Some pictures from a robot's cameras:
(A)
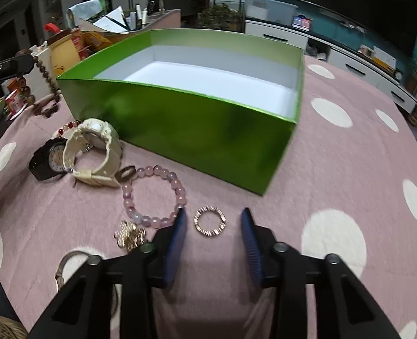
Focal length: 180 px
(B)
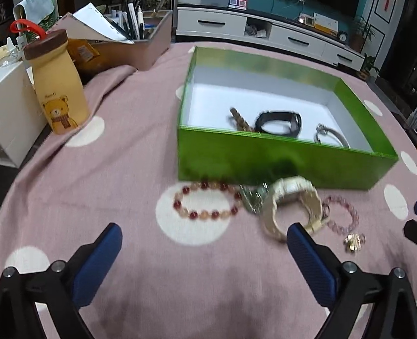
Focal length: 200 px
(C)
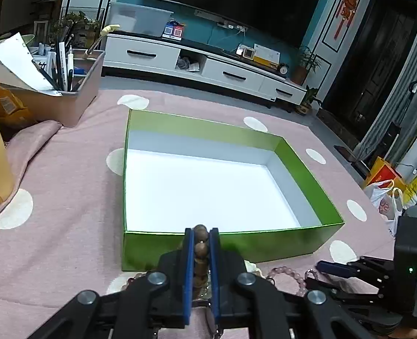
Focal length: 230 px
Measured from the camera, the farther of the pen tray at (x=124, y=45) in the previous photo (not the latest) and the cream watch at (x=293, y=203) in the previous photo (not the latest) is the pen tray.
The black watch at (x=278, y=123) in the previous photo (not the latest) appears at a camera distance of 290 mm.
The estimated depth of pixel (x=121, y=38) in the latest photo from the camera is 1427 mm.
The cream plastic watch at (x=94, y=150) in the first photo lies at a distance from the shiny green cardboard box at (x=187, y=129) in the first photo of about 123 mm.
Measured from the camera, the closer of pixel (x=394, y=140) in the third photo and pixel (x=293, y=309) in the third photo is pixel (x=293, y=309) in the third photo.
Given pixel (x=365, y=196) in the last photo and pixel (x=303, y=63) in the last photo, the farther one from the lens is pixel (x=303, y=63) in the last photo.
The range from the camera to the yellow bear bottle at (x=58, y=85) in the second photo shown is 187 mm.
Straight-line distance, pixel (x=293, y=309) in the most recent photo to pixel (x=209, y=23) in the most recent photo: 2240 mm.
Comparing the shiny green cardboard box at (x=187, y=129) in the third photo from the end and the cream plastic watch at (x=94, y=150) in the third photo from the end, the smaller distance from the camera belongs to the shiny green cardboard box.
